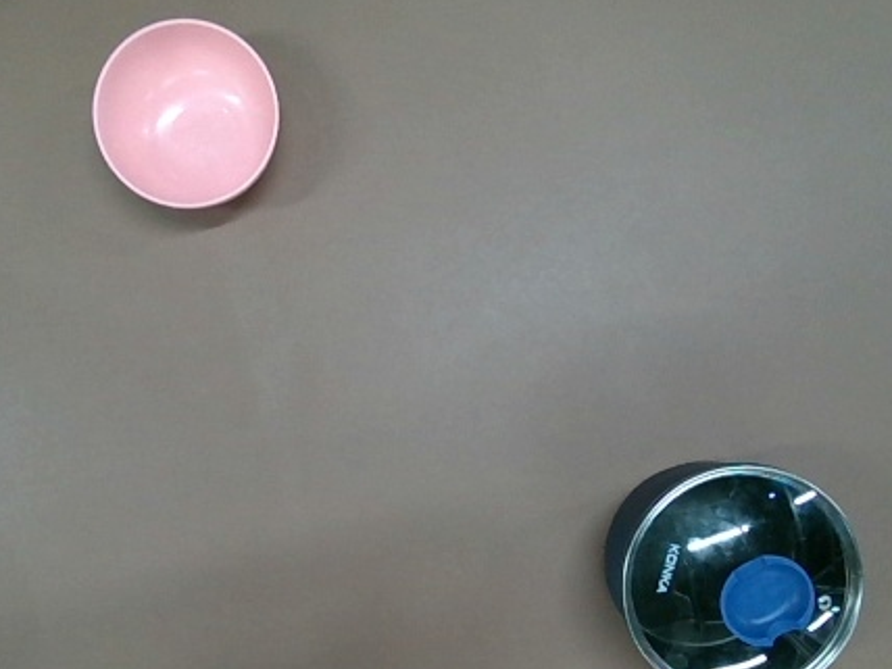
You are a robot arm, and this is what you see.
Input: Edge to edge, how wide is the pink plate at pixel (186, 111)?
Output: approx. 13.5 centimetres
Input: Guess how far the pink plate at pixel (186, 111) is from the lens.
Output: approx. 62.1 centimetres
